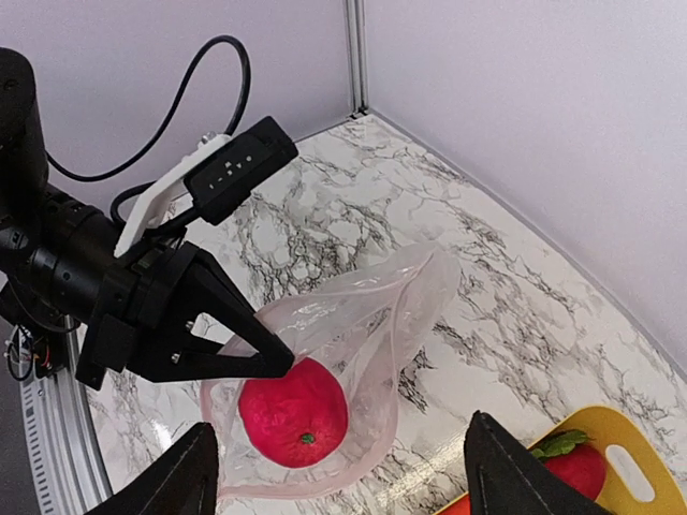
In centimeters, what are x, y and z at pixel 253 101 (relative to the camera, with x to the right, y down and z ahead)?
(-16.6, -31.5, 70.5)

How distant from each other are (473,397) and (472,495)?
1.122 feet

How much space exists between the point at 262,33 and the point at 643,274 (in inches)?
29.98

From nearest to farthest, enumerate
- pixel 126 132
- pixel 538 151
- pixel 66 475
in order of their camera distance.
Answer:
1. pixel 66 475
2. pixel 538 151
3. pixel 126 132

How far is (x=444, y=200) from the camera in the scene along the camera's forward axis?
590 mm

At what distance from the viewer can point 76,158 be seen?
1.825 ft

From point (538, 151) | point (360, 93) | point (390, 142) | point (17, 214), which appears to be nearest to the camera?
point (17, 214)

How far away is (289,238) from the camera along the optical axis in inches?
22.34

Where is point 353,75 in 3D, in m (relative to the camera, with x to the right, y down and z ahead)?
(0.044, -0.408, 0.778)

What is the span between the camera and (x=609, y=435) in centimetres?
25.6

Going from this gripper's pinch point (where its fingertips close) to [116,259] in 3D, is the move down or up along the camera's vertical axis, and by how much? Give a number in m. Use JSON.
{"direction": "up", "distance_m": 0.050}

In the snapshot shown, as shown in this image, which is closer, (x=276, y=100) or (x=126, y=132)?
(x=126, y=132)

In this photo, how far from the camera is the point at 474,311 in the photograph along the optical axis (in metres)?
0.457

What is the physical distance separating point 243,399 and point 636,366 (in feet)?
1.623

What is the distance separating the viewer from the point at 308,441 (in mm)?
195

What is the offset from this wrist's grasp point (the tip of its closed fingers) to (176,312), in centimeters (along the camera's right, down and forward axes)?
(-7.6, -2.4, 6.9)

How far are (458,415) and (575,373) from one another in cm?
16.7

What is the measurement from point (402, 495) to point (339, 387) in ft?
0.699

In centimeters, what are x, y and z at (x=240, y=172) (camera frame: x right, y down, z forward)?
(-4.0, -3.5, 15.2)

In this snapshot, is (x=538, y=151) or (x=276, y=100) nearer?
(x=538, y=151)

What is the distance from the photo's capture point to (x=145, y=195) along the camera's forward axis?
0.148 m

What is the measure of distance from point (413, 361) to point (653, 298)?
14.20 inches

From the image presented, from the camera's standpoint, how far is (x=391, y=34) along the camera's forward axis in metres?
0.631

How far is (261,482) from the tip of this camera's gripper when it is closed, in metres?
0.312

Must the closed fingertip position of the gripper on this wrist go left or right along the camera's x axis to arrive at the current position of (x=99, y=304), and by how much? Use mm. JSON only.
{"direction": "left", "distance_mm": 97}

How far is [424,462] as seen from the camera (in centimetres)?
34.7

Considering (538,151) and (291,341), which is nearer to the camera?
(291,341)
